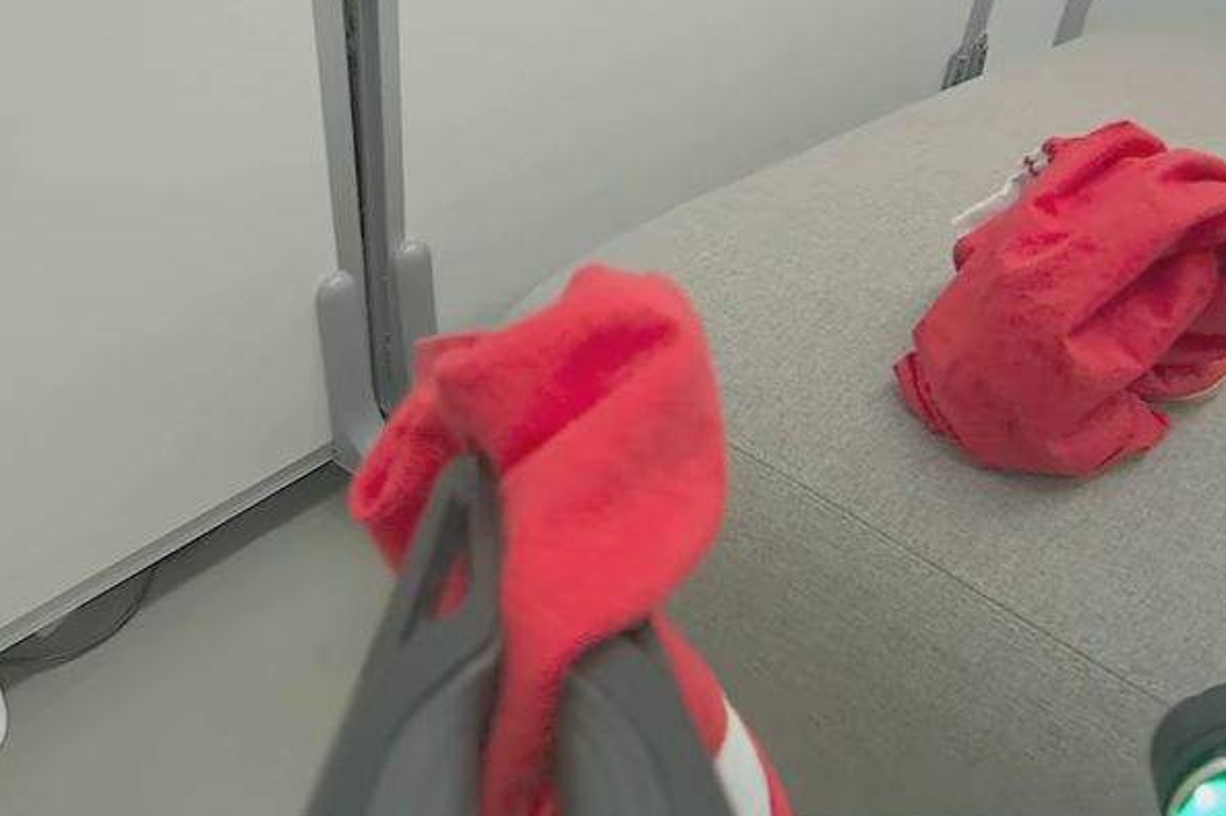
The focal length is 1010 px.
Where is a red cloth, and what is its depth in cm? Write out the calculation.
Location: (1088, 321)
Opposite edges: (1015, 468), (1172, 149)
Size in the image = sqrt((1172 - 1015)^2 + (468 - 149)^2) = 356 px
Actual size: about 14.5 cm
Distance from the camera = focal length * actual size / size in the image = 1010 * 14.5 / 356 = 41.1 cm
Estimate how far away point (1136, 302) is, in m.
0.402
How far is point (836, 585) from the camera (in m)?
0.454
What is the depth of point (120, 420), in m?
0.721
